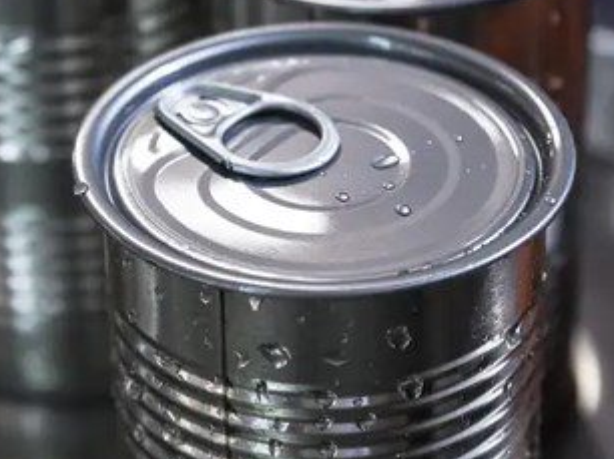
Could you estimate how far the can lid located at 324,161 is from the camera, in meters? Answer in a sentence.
The photo places the can lid located at 324,161 at a depth of 0.463 m.
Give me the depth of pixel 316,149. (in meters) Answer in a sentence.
Pixel 316,149 is at a depth of 0.465 m.
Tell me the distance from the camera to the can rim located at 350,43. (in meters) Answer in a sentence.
The photo places the can rim located at 350,43 at a depth of 0.493 m.
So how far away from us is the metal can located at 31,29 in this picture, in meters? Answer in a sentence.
The camera's distance to the metal can located at 31,29 comes out to 0.528 m.
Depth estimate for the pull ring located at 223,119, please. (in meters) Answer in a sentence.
The pull ring located at 223,119 sits 0.472 m from the camera.
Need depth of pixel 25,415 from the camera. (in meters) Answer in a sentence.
From the viewpoint of this photo, pixel 25,415 is 0.570 m away.
